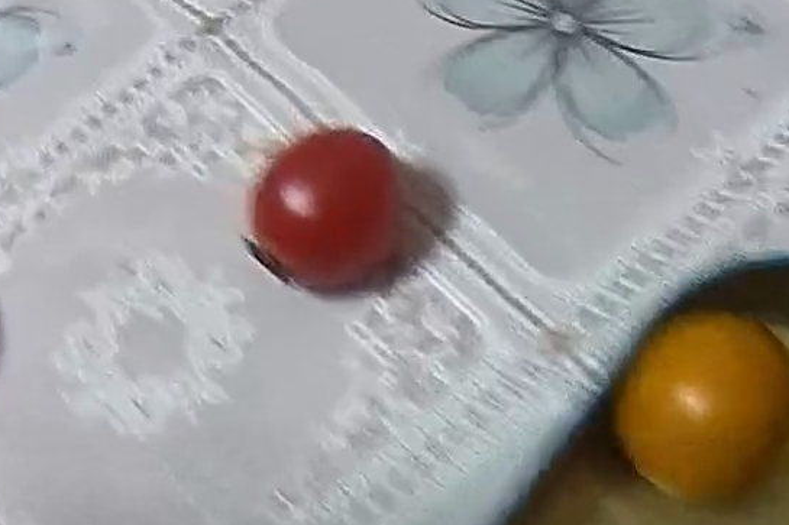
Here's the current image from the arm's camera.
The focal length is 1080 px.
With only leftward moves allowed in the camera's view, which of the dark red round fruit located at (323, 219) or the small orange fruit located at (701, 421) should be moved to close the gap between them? the small orange fruit
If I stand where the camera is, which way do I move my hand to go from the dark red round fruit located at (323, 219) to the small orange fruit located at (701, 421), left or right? right
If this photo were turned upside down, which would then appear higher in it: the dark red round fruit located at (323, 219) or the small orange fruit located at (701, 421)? the small orange fruit
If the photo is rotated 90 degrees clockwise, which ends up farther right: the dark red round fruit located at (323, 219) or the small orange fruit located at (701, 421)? the dark red round fruit
